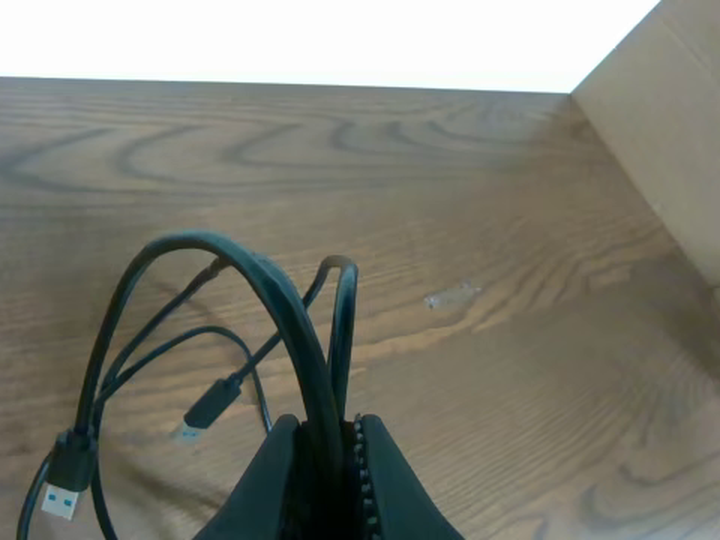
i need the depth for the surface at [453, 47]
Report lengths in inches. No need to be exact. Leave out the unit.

26

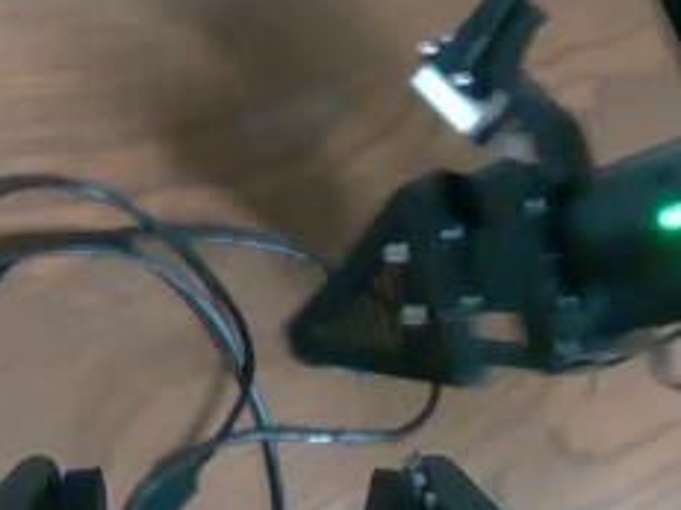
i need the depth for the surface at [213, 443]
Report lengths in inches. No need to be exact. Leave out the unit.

17

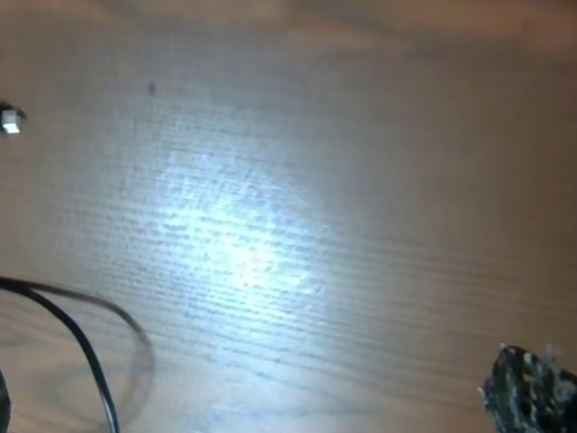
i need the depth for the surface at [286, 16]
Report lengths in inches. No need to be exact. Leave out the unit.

7

